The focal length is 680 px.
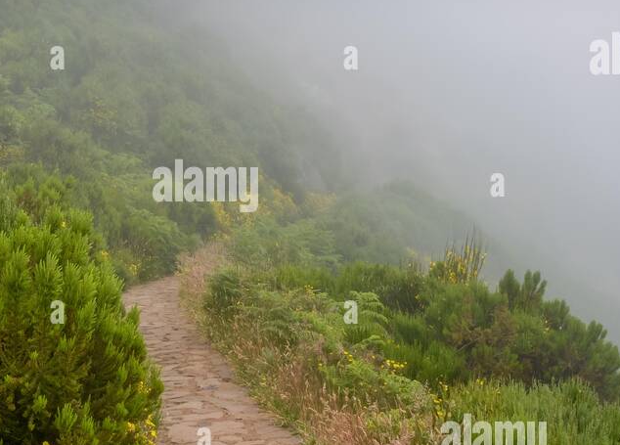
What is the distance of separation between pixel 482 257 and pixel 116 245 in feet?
27.9

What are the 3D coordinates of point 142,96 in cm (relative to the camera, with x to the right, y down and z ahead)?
(-769, -576, 3044)

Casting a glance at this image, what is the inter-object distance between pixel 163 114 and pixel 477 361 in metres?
22.6

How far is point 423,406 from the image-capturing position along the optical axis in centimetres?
688

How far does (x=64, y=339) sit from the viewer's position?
14.4ft

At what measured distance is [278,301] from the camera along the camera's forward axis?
10.5 meters

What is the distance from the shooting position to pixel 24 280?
4.43 m

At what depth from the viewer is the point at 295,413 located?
790cm

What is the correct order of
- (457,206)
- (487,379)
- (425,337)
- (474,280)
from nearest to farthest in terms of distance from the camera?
(487,379) < (425,337) < (474,280) < (457,206)

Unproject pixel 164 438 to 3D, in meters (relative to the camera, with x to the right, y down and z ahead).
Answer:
(-1.57, 2.33, 7.15)

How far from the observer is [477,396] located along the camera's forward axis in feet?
21.9

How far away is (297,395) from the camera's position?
26.3 ft

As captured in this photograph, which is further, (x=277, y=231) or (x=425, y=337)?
(x=277, y=231)

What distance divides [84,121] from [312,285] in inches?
652

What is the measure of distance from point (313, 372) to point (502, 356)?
3436 millimetres

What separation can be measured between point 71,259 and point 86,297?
0.72m

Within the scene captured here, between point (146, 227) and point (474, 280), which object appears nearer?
point (474, 280)

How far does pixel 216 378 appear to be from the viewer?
9525 mm

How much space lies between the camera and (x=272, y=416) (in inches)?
318

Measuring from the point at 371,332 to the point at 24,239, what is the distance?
5.72 m

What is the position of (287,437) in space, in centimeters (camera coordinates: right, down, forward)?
(-27, 236, 749)

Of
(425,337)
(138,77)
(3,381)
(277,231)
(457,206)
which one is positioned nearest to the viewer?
(3,381)

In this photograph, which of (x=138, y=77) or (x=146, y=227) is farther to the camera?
(x=138, y=77)
